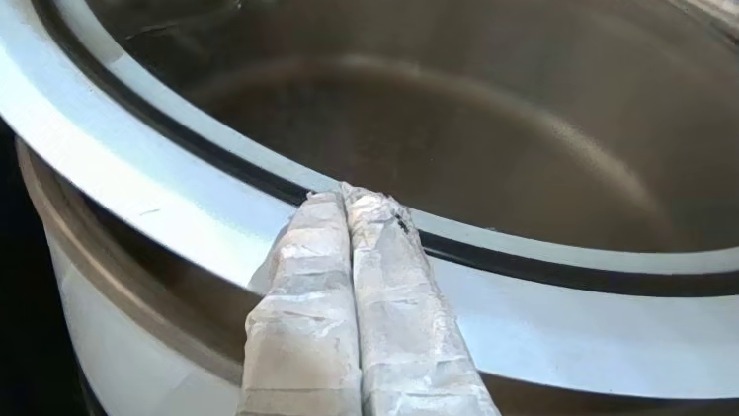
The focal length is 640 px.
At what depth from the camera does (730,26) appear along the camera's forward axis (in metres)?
0.367

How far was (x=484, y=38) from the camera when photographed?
415 mm

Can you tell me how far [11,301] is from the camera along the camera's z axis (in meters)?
0.283

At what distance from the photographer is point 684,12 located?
37.5 cm

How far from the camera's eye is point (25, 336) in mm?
271
